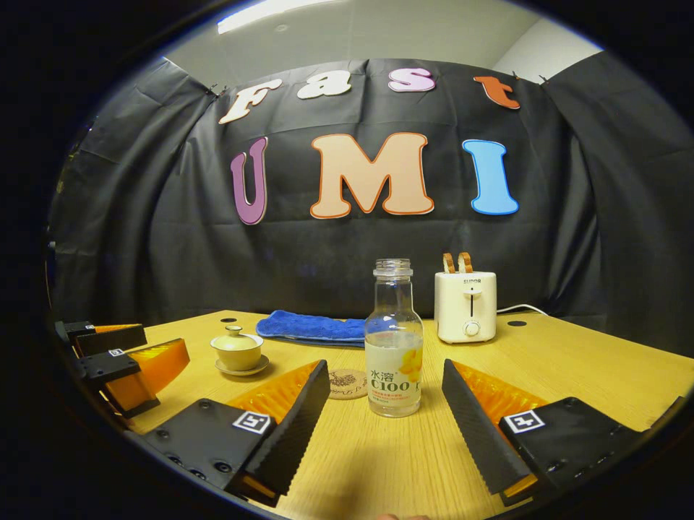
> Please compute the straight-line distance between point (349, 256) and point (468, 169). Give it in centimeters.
56.3 centimeters.
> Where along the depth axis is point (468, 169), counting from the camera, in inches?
26.8 inches.
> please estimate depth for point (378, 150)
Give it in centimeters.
75.0 centimeters.
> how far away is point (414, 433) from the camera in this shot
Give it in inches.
7.4 inches.
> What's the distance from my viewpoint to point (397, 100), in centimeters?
75.3 centimeters.
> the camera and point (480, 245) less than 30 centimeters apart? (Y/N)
N.
